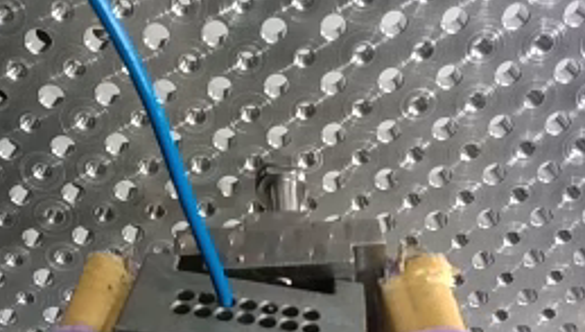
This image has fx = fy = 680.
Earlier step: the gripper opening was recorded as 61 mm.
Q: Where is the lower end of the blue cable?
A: It is at one of the holes in the dark metal block.
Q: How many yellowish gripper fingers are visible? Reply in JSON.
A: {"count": 2}
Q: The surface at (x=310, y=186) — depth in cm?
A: 27.0
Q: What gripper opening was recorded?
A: 61 mm
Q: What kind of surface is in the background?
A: It is a grey metal surface full of round holes.
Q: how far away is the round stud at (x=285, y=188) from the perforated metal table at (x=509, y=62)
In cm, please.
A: 9.2
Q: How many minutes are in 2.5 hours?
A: 150 minutes
